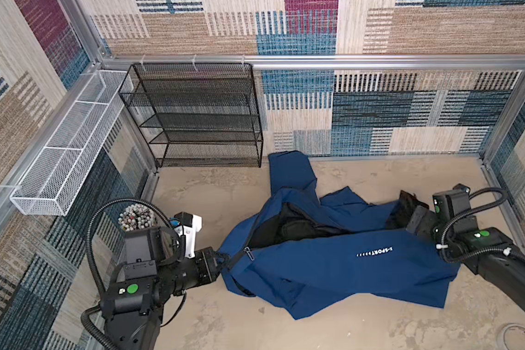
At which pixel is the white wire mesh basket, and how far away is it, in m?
(49, 187), 0.713 m
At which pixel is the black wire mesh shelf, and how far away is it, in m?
(189, 114), 1.119 m
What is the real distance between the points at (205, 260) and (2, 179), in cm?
41.2
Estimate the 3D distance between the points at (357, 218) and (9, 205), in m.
0.770
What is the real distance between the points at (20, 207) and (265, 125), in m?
0.691
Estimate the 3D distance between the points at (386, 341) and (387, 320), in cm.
5.0
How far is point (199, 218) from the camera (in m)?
0.706
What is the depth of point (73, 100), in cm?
81.8
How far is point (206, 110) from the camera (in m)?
1.107
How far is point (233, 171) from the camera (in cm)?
119.7
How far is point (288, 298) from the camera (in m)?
0.869
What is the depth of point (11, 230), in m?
0.674
